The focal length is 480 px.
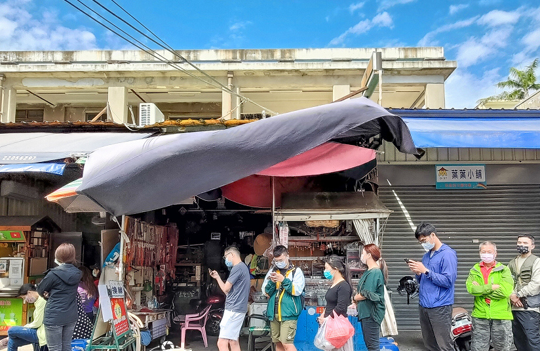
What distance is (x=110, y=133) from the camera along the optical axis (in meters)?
8.06

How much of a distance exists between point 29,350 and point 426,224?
6.65 m

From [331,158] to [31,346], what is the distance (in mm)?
6286

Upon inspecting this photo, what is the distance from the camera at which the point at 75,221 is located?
1041 centimetres

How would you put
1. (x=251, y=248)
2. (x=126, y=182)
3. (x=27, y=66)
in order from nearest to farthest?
(x=126, y=182) < (x=251, y=248) < (x=27, y=66)

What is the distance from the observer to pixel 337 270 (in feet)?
18.0

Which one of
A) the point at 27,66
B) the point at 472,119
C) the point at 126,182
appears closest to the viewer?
the point at 126,182

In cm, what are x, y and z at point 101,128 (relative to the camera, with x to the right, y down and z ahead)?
(-291, -82, 816)

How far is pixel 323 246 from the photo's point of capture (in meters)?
7.88

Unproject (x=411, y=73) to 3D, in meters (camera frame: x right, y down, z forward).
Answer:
(4.38, -3.18, 15.28)

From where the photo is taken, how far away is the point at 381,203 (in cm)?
761

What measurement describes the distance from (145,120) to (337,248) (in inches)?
165

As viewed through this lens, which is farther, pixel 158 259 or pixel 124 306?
pixel 158 259

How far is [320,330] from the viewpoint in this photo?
5.21 m

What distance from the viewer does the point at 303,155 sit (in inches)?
236

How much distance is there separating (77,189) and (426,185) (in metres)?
6.54

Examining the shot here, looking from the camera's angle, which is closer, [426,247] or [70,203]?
[426,247]

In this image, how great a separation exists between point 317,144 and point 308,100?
40.7 feet

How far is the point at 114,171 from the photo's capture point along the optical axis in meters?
4.98

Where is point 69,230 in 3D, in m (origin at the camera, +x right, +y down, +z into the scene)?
(-4.40, 1.21, 10.28)

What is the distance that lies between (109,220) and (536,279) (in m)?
6.04

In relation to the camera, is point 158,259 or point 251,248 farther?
point 251,248

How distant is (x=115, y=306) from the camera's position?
6360 mm
